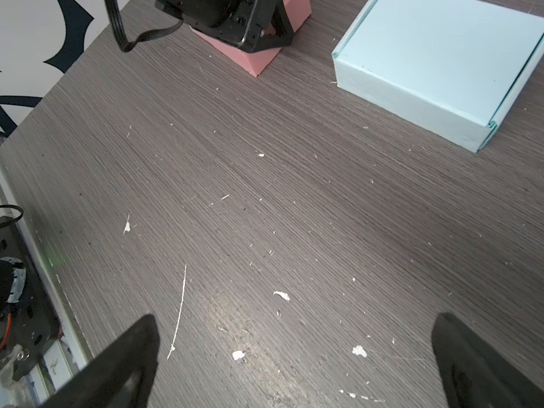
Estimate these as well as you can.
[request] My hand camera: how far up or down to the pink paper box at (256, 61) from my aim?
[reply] Up 44 millimeters.
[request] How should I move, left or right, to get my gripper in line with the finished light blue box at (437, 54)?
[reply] Right.
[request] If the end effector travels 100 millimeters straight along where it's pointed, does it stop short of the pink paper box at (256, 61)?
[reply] Yes.
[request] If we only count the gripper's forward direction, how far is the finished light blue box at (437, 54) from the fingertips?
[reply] 192 millimeters.
